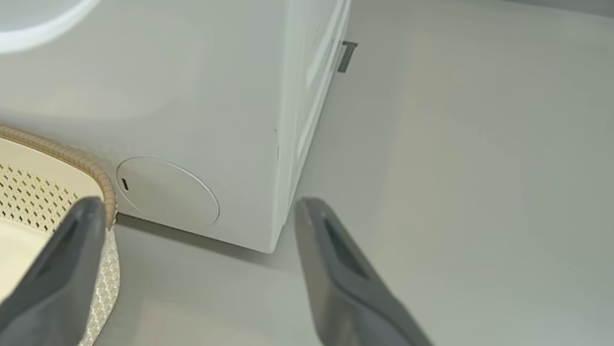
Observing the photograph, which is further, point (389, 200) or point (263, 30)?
point (389, 200)

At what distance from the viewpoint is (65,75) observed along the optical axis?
1.217 feet

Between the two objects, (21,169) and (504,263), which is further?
(504,263)

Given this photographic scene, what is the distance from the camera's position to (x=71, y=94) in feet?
1.261

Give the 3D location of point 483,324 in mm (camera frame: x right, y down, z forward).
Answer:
(161, 143, 497)

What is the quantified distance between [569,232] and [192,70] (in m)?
0.450

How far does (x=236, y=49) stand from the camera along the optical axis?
1.082 ft

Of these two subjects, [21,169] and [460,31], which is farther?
[460,31]

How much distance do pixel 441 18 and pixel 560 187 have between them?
371 millimetres

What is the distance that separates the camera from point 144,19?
0.325 metres

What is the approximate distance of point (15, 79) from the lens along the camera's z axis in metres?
0.384

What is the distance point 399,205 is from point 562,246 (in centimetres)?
16.4

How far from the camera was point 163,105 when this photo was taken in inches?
14.75

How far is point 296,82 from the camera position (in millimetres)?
396

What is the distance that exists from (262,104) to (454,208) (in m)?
0.320

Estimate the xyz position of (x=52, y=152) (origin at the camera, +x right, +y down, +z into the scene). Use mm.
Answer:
(-230, -21, 408)

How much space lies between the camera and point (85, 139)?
421 mm

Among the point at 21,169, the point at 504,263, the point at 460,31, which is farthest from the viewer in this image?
the point at 460,31

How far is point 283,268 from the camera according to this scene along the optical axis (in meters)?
0.513

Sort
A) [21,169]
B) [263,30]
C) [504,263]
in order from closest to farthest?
[263,30] → [21,169] → [504,263]

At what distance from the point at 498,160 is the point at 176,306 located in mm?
427

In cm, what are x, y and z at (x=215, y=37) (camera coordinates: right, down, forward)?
(-6.0, -9.1, 32.5)

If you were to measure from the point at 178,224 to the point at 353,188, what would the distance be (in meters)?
0.219
